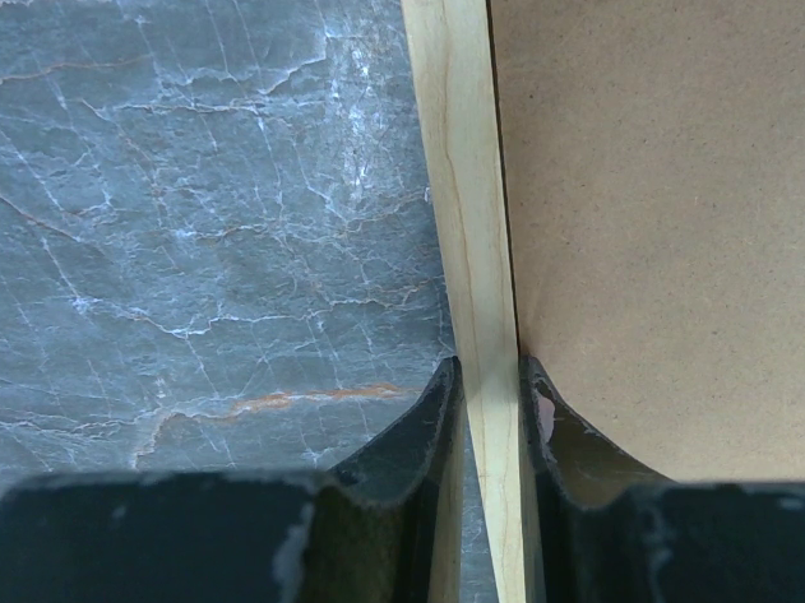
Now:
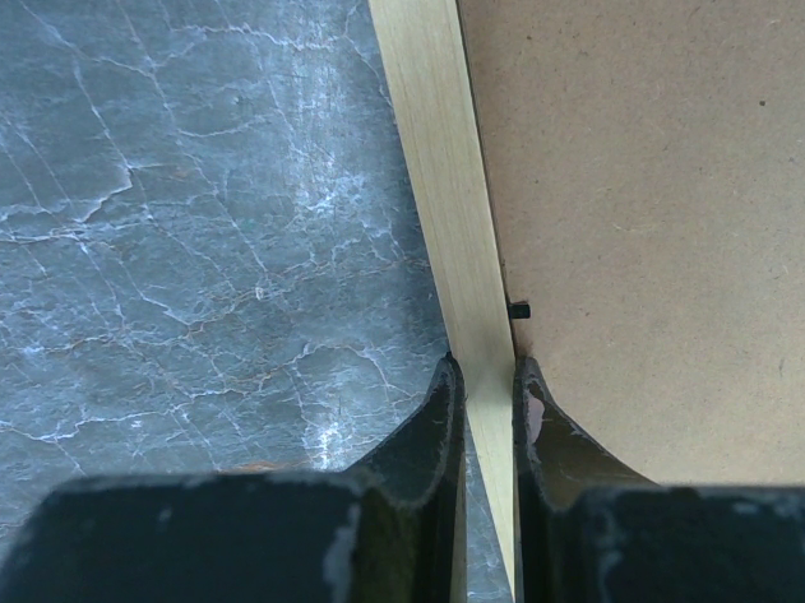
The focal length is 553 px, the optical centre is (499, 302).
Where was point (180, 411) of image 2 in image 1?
[317, 318]
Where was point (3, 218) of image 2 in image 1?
[187, 82]
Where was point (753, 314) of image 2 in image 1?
out of view
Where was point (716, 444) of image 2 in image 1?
out of view
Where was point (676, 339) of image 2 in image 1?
out of view
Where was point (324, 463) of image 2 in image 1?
hidden
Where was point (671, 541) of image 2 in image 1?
on the gripper
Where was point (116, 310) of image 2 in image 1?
[278, 198]
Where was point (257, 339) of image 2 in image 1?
[414, 246]
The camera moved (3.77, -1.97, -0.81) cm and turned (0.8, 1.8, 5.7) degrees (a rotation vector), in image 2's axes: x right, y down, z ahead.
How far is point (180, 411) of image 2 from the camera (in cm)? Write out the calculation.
Same point in image 1: (317, 318)
Lens distortion: small
With the camera's turn undone = (317, 318) rotated by (-0.8, -1.8, -5.7) degrees = (300, 345)
Shift in x = 300 - 180 = 120 px
Pixels from centre = 300 - 499 = -199 px
Depth = (focal length · move right - pixels from centre · move ahead) / shift = (553 · 3.77 - (-199) · (-0.81)) / 120 = (2084.81 - 161.19) / 120 = 1923.62 / 120 = 16.0 cm
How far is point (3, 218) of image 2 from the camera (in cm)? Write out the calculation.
Same point in image 1: (187, 82)
Lens distortion: small
With the camera's turn undone = (187, 82) rotated by (-0.8, -1.8, -5.7) degrees = (145, 120)
Shift in x = 145 - 3 = 142 px
Pixels from centre = 145 - 499 = -354 px
Depth = (focal length · move right - pixels from centre · move ahead) / shift = (553 · 3.77 - (-354) · (-0.81)) / 142 = (2084.81 - 286.74) / 142 = 1798.07 / 142 = 12.7 cm
